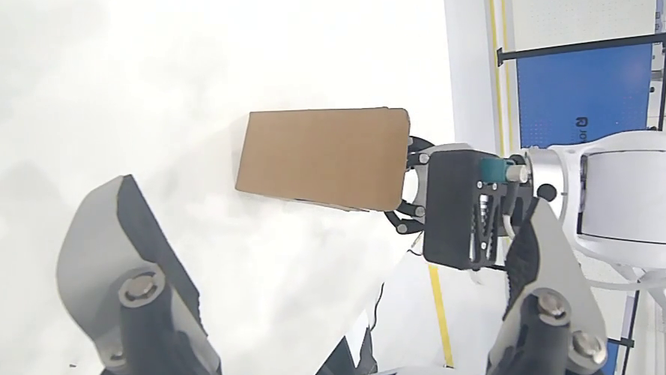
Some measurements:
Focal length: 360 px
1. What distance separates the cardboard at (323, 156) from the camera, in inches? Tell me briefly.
Seen from the camera, the cardboard at (323, 156) lies at a depth of 11.8 in.
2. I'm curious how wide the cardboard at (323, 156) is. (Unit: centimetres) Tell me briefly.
The width of the cardboard at (323, 156) is 7.9 cm.
